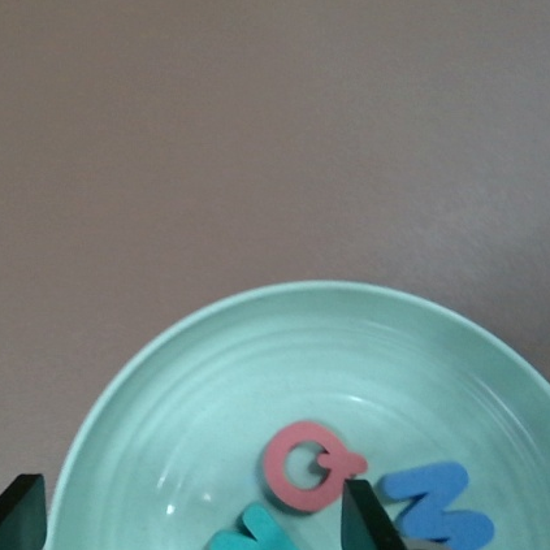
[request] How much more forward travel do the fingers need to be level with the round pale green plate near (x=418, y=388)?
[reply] Measured along the approach axis, the fingertips are short of the round pale green plate near (x=418, y=388) by 4.1 cm.
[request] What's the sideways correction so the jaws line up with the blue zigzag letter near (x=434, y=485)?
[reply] Measured left/right from the fingertips, the blue zigzag letter near (x=434, y=485) sits 8.9 cm right.
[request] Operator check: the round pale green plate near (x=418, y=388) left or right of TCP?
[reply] Relative to my fingers, the round pale green plate near (x=418, y=388) is on my right.
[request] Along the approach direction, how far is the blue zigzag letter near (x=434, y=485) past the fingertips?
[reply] The blue zigzag letter near (x=434, y=485) lies ahead of the gripper tips, along the gripper axis, by 2.6 cm.
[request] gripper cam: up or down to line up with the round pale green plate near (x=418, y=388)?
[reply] In the wrist camera image, pointing straight at the round pale green plate near (x=418, y=388) requires the gripper to move up.
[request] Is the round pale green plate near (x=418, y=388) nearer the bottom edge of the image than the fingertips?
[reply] No.
